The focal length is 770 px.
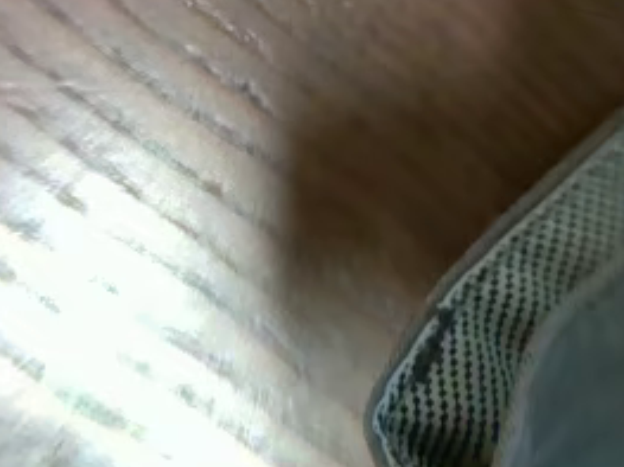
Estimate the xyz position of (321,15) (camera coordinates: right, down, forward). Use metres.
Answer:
(0.002, -0.030, 0.109)

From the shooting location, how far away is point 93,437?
125 mm

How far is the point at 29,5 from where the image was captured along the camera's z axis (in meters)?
0.110

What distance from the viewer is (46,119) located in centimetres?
11.4

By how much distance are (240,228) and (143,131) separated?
0.73 inches

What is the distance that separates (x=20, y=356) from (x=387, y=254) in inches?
2.20

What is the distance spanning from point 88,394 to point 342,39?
6.5 centimetres

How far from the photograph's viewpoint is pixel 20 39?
111 mm

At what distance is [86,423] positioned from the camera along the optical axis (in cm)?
12.5

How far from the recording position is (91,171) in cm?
11.5

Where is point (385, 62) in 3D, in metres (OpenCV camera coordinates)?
(0.011, -0.024, 0.110)

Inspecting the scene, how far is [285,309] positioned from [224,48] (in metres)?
0.038

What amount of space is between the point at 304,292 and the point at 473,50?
4.3 cm

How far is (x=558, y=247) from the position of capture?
0.105 meters

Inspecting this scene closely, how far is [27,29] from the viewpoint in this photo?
11.1 cm

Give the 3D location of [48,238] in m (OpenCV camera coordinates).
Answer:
(-0.036, 0.001, 0.118)

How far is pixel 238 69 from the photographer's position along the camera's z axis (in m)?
0.111
